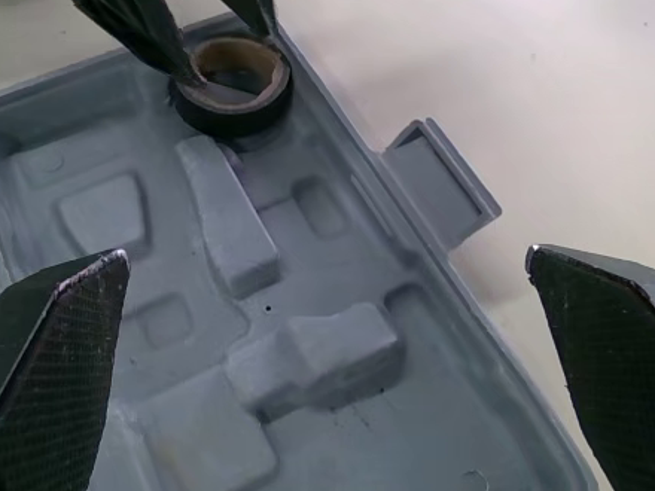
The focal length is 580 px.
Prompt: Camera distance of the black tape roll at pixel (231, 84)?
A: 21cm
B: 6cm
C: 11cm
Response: A

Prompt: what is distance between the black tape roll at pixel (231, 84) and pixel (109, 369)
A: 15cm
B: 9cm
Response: A

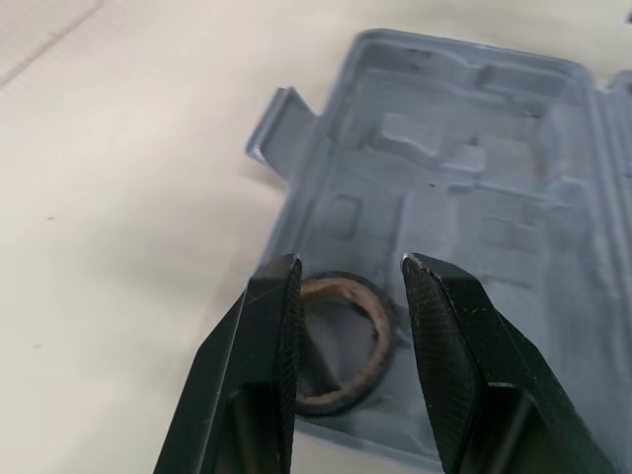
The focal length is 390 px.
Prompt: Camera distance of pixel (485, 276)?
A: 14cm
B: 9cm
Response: A

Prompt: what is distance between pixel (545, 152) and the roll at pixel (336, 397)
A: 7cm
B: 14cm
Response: B

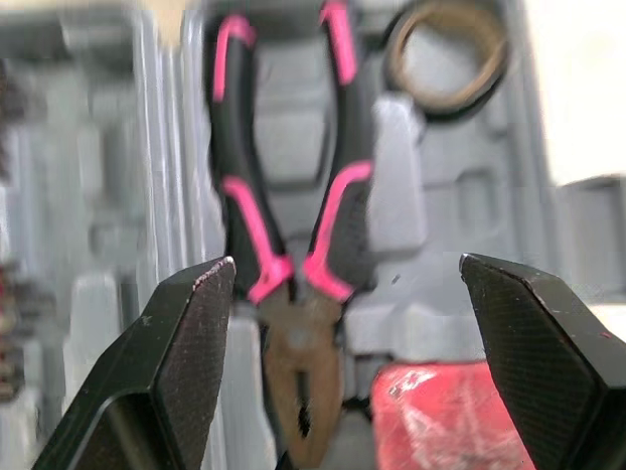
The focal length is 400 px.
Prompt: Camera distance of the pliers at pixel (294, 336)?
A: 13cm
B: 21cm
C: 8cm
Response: A

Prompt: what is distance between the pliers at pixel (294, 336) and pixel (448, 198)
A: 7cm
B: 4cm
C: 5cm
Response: A

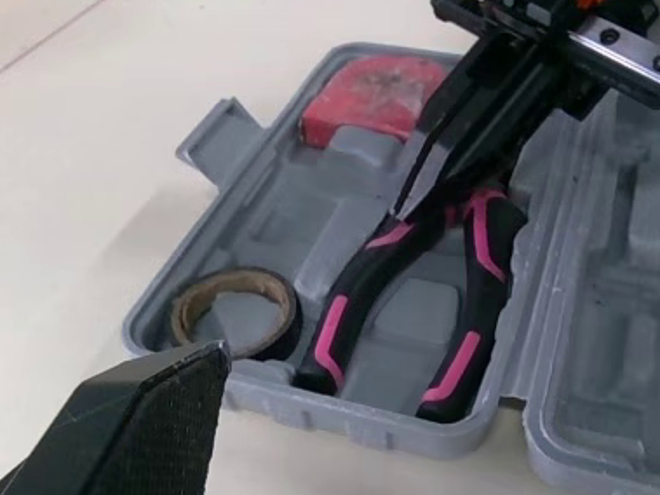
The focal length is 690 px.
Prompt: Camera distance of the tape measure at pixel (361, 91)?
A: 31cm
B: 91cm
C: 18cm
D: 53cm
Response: A

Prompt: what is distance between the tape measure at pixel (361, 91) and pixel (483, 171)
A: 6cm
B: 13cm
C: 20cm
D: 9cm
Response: D

